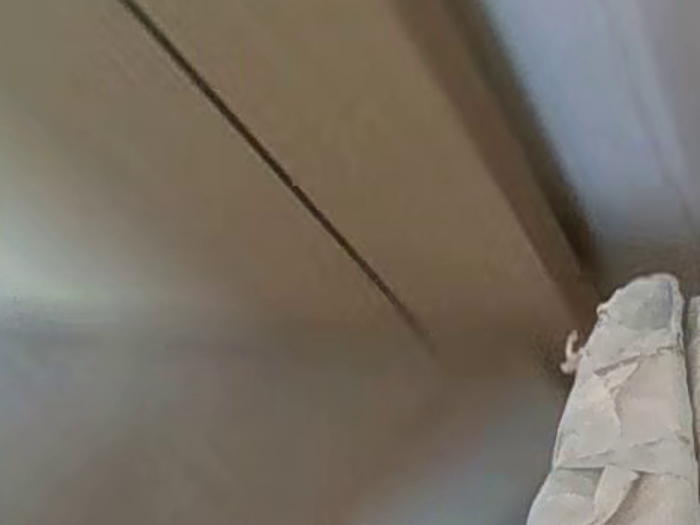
How much more remote from the camera is pixel 388,393 than pixel 559,12 (millimetres)? Answer in JSON.
Answer: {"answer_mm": 285}
Measure pixel 483,320 to pixel 523,405, straight line. Report lengths in millimetres. Answer in JSON.
Answer: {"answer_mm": 82}
Depth reading at pixel 523,405 (millimetres)? Answer in JSON.
Answer: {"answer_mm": 798}
Camera-to-pixel 114,195 range (millimetres)? Answer in JSON.
Answer: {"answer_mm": 801}
If I'm looking through this camera, how far away is pixel 363,126 (millimetres)? Answer in JSON.
Answer: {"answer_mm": 612}
For this image, is pixel 483,320 less than 500 mm away from the camera? Answer in JSON.
Answer: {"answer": false}
What's the camera depth reading for pixel 396,188 (millimetres)? Answer in JSON.
Answer: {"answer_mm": 669}
